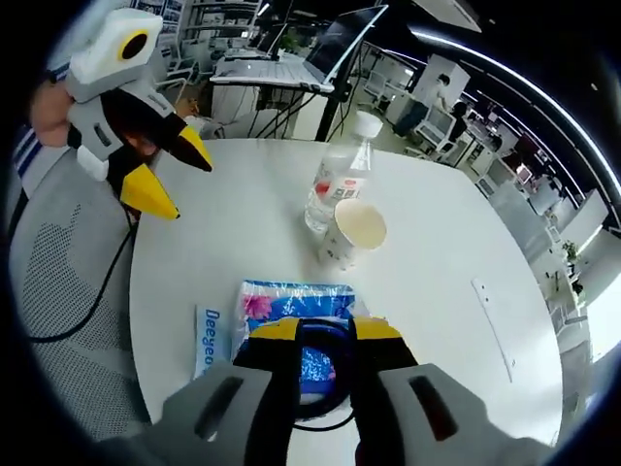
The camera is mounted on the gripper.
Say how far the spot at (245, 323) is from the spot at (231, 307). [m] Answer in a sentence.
Going straight from the spot at (245, 323) to the spot at (231, 307) covers 0.055 m.
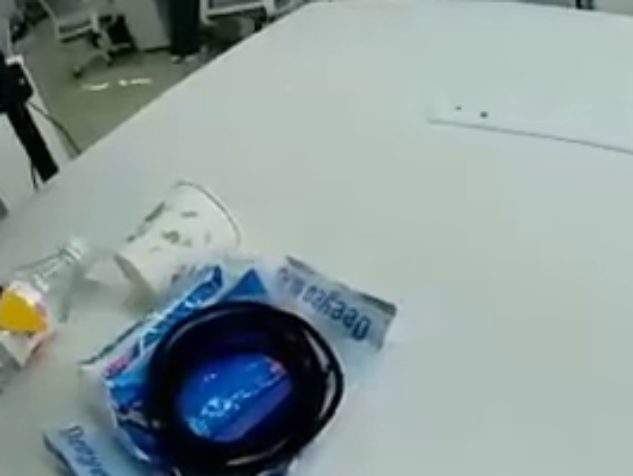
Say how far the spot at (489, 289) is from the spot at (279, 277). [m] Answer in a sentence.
Going straight from the spot at (489, 289) to the spot at (279, 277) covers 0.149 m.
